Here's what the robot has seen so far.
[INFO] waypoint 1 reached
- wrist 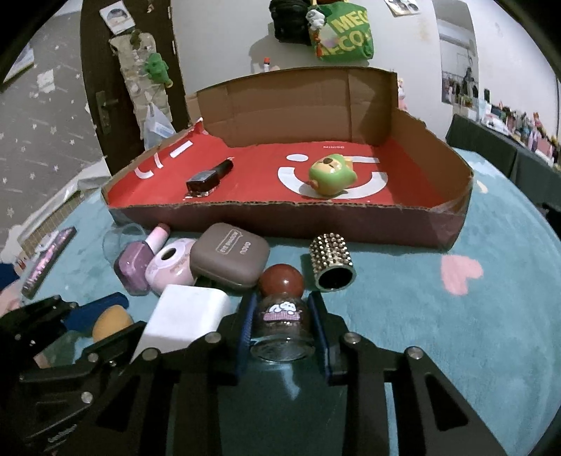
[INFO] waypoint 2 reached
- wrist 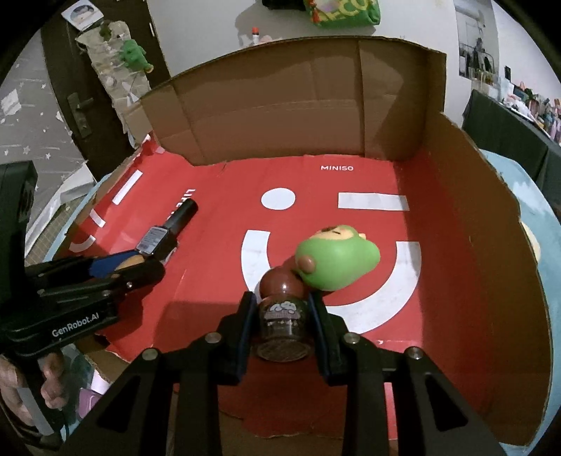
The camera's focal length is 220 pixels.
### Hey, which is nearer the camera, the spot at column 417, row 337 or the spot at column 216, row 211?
It looks like the spot at column 417, row 337 is nearer.

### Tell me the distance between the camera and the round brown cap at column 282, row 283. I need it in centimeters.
11.4 centimetres from the camera.

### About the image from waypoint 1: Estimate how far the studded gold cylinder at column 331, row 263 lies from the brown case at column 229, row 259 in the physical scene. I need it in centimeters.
About 6.0 centimetres.

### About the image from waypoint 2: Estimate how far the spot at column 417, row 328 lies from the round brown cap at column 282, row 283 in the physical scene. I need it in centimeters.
Straight line: 8.8 centimetres.

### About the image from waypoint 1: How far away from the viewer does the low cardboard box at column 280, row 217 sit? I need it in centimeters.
Looks like 14.7 centimetres.

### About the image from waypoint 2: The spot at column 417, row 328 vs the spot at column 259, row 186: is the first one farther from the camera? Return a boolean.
False

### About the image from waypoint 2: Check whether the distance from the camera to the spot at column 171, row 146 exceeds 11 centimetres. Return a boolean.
True

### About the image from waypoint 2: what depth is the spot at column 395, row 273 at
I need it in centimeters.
13.1 centimetres or so.

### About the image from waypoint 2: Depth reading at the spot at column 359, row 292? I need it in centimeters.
It's about 12.9 centimetres away.

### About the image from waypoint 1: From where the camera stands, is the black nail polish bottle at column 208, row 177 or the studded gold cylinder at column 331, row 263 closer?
The studded gold cylinder, it seems.

